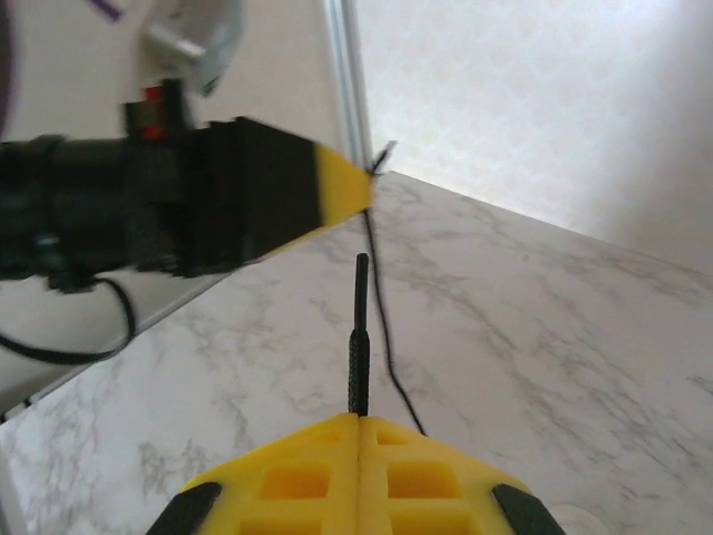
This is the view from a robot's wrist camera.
deeper object, the spot at (108, 169) vs the spot at (299, 116) = spot at (299, 116)
the spot at (391, 208) depth (from camera) (cm) = 74
depth excess of the spot at (479, 187) over the spot at (410, 411) (cm) = 26
nearest pick (the spot at (126, 373), the spot at (577, 410)) = spot at (577, 410)
direct distance the spot at (126, 373)–the spot at (108, 169) (cm) = 46
